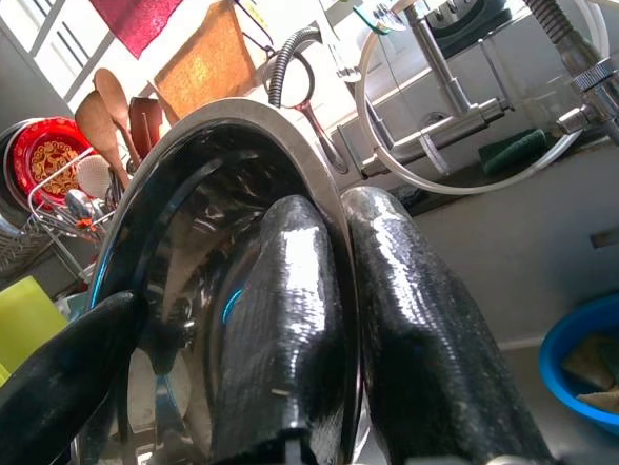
| larger camera distance the bowl seen at (175, 218) or the point at (499, 171) | The point at (499, 171) |
